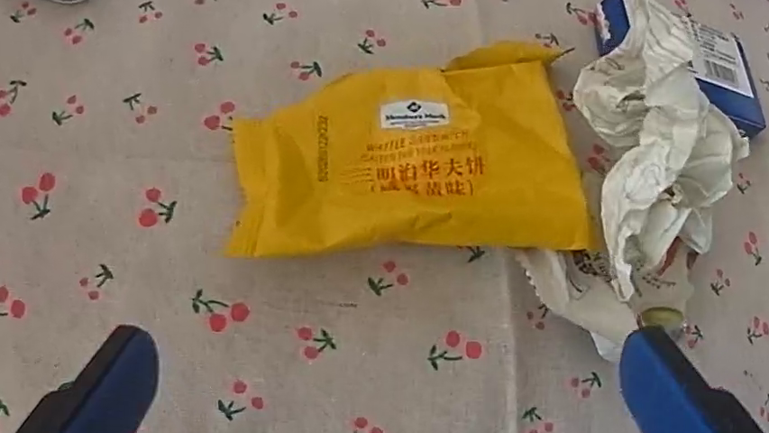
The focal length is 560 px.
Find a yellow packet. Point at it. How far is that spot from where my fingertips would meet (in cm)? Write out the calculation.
Where the fingertips would meet: at (386, 321), depth ≈ 13.1 cm
Yellow packet: at (453, 156), depth ≈ 17.5 cm
Ahead = object depth - fingertip depth = 17.5 - 13.1 = 4.4 cm
Right of the fingertips ≈ 2.1 cm
Down from the fingertips ≈ -4.1 cm
Distance = √(ahead² + right² + down²) = √(4.4² + 2.1² + (-4.1)²) = 6.4 cm
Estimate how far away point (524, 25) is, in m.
0.243
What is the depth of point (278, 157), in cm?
16.9
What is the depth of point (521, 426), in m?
0.171
